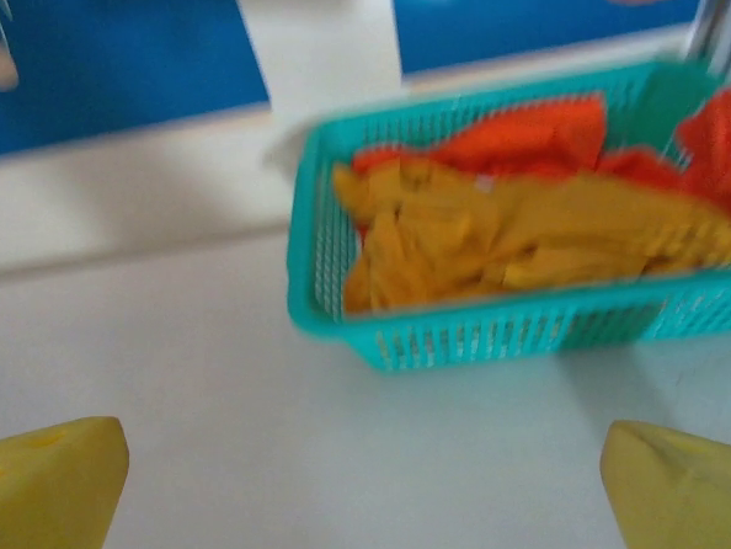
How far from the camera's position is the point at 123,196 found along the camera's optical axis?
1.691 ft

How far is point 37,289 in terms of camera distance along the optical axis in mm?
537

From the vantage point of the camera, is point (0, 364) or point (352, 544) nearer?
point (352, 544)

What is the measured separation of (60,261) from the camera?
22.55 inches

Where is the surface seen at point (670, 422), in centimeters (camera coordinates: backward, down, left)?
(-31.9, 9.8, -20.0)

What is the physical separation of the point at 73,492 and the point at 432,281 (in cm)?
29.0

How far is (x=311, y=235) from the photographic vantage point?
1.165ft

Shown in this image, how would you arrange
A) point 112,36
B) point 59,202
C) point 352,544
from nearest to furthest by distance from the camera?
point 352,544
point 112,36
point 59,202

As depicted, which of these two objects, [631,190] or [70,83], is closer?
[631,190]

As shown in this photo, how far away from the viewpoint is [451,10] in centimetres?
39.9

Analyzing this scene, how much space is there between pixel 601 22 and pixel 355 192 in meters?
0.255

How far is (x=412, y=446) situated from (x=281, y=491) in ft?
0.317

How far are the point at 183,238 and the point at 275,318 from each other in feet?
0.623

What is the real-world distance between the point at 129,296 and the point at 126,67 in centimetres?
22.5

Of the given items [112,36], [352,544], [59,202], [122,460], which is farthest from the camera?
[59,202]

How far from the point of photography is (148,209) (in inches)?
20.82

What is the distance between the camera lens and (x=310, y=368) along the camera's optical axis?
15.70 inches

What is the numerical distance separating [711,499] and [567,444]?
0.283 meters

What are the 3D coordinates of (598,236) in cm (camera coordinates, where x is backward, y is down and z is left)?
(-32.2, -2.5, -15.5)

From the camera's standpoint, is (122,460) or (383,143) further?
(383,143)

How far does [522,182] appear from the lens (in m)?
0.399

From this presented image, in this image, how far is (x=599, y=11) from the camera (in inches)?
15.86

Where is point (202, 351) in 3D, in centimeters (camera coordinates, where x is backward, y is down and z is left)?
(-43.2, 6.9, 14.6)
